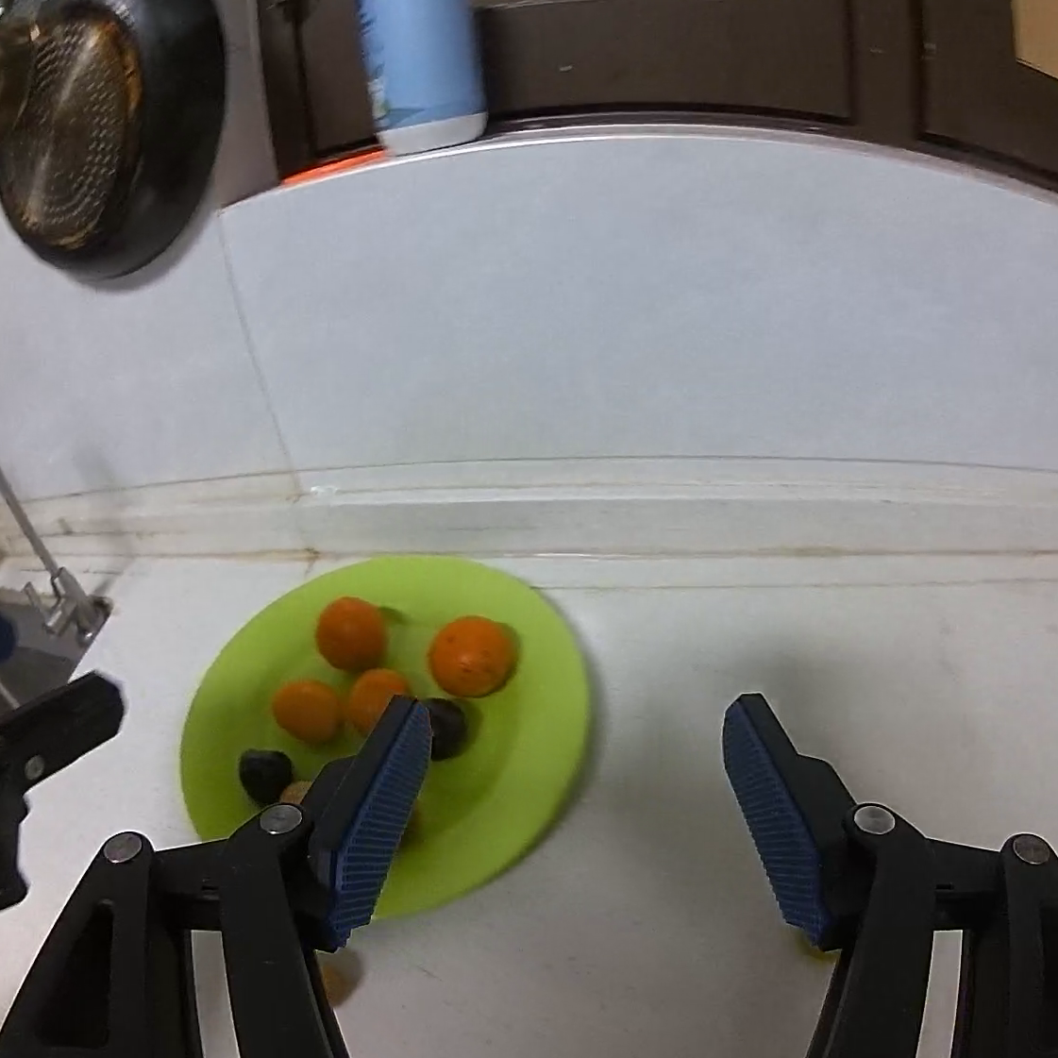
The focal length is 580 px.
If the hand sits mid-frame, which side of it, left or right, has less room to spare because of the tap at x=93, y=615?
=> left
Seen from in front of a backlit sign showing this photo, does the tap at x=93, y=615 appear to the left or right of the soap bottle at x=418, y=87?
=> left
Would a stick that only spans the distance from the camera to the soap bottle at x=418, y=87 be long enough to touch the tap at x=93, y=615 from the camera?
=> no
